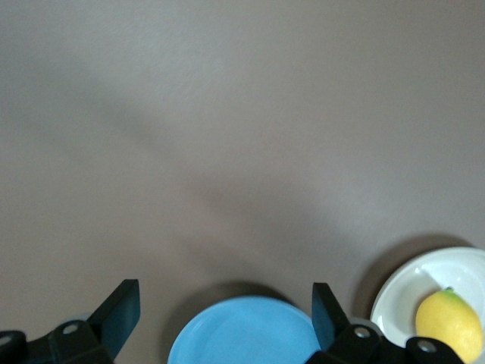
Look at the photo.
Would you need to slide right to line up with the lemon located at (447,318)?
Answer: yes
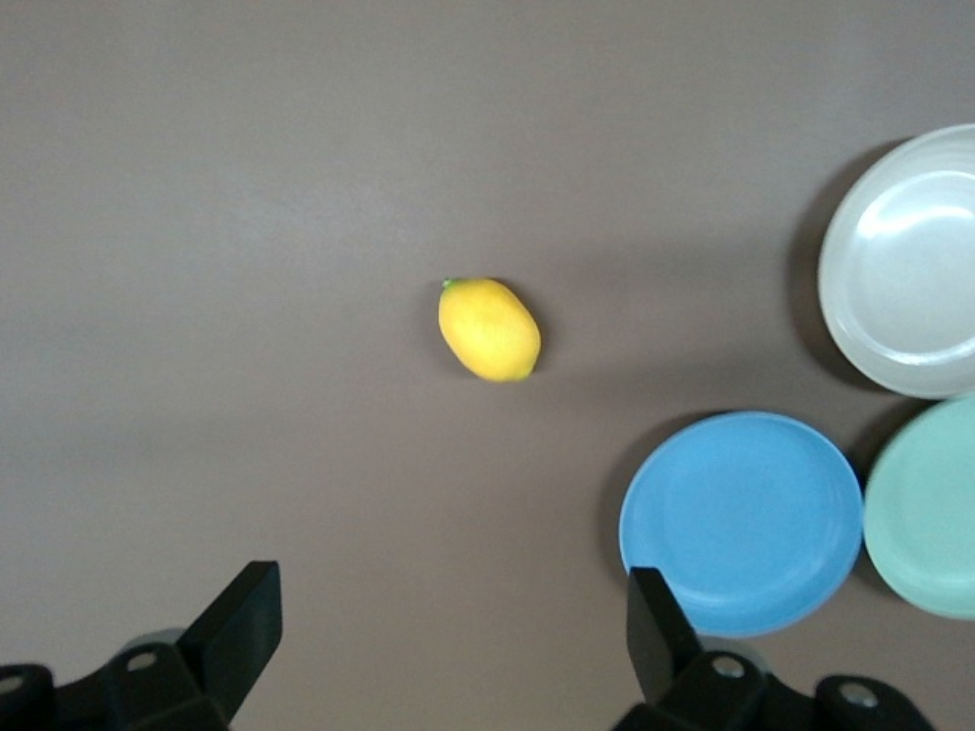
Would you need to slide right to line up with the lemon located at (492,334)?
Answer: yes
